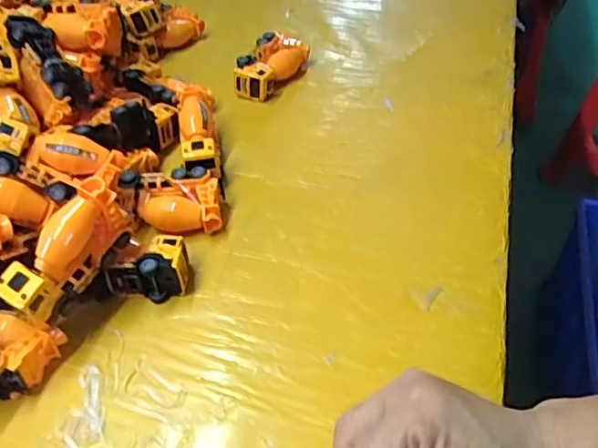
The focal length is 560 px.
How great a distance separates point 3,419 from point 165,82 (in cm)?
39.1

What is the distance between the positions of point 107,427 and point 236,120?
36.0cm

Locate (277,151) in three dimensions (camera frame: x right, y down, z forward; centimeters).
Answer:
(-2.2, -7.5, 57.6)

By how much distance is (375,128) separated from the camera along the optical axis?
23.57 inches

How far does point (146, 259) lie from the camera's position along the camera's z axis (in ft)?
1.432

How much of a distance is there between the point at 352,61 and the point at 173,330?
1.413 feet

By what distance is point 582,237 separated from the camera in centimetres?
117.3

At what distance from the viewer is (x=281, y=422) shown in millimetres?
374

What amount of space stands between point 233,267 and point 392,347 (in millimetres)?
149

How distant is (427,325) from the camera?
0.422 metres

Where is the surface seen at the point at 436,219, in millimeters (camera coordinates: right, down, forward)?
(125, -4, 508)

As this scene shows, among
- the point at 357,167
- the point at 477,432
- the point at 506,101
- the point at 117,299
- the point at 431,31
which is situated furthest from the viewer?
the point at 431,31

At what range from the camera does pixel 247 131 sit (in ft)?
1.981

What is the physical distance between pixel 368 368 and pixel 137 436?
165 mm

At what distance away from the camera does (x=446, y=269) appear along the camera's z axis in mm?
461

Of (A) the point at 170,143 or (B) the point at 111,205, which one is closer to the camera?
(B) the point at 111,205

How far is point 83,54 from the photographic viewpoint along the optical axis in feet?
1.774

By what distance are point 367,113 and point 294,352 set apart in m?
0.314

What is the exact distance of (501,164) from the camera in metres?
0.556

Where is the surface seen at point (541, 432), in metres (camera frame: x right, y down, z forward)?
(0.137, 0.118, 0.314)

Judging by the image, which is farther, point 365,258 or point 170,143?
point 170,143

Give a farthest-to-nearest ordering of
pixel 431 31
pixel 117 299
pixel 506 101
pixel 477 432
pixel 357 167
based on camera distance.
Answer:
pixel 431 31 > pixel 506 101 > pixel 357 167 > pixel 117 299 > pixel 477 432

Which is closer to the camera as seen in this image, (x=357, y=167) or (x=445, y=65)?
(x=357, y=167)
